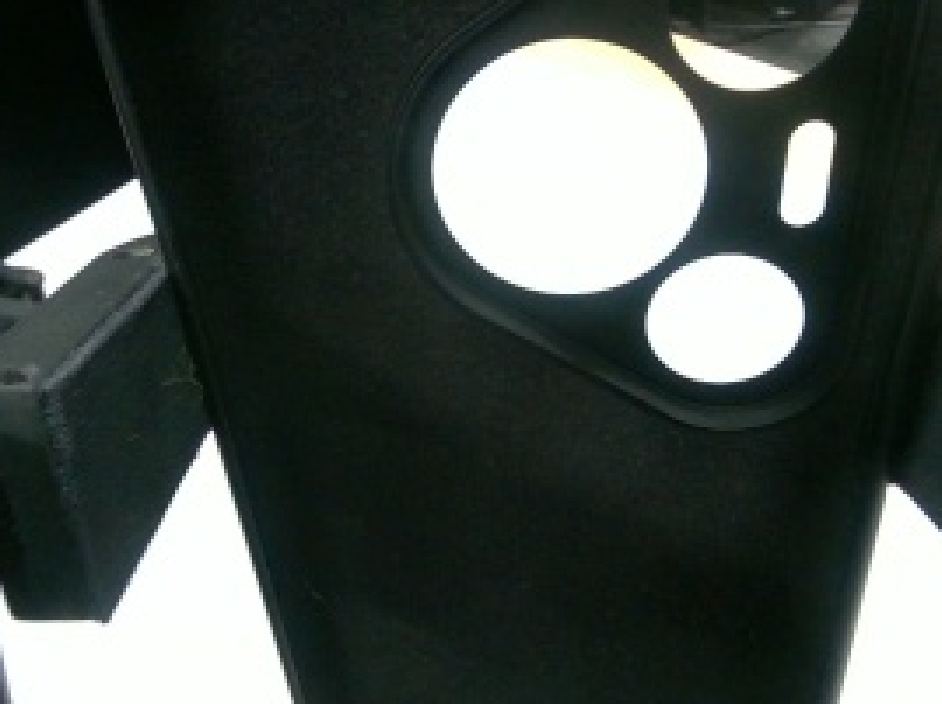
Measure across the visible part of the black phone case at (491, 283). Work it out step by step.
Actual span ~ 7.8 cm
Endpoints: (176, 283), (940, 283)
Span in pixels = 940 - 176 = 764 px
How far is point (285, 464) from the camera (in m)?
0.089
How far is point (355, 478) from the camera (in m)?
0.089
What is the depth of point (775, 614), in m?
0.091
